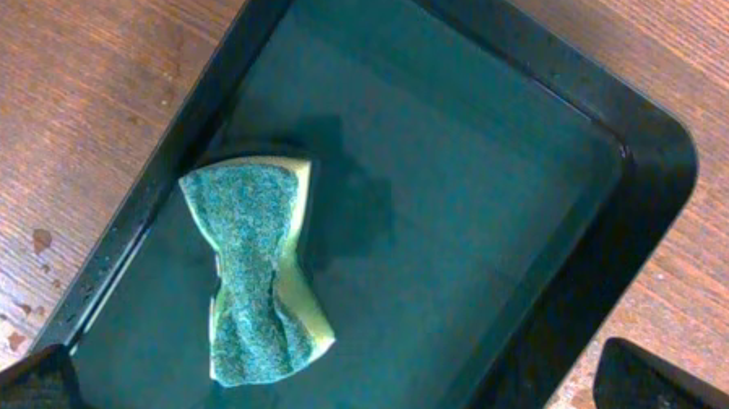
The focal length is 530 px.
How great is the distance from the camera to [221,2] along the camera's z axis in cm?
22.9

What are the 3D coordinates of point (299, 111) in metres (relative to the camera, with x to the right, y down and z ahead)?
(-0.029, -0.042, 0.236)

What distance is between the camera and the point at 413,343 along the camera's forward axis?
25.5 centimetres

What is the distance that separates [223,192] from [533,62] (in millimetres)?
146

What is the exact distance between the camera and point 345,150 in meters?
0.24

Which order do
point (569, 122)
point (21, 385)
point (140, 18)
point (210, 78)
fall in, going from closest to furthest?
point (21, 385)
point (210, 78)
point (140, 18)
point (569, 122)

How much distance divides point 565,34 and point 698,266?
5.21 inches

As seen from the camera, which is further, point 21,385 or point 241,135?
point 241,135

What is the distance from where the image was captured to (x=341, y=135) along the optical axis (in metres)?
0.24

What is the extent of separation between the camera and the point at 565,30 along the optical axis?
0.805 ft

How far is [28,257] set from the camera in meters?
0.23

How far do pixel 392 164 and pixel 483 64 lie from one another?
0.203 feet

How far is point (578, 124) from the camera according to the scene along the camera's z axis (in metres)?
0.25

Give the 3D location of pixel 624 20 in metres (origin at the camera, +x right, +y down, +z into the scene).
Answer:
(0.122, -0.086, 0.248)

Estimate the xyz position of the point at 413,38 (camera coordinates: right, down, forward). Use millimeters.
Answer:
(22, -75, 237)

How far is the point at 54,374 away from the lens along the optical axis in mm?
87

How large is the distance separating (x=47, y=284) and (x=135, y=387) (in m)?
0.06

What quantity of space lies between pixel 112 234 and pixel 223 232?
0.04 m

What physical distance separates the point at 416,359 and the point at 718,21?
0.707 ft

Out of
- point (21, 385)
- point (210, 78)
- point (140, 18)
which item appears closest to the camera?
point (21, 385)

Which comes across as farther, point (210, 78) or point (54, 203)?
point (54, 203)

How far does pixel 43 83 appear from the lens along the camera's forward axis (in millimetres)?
226
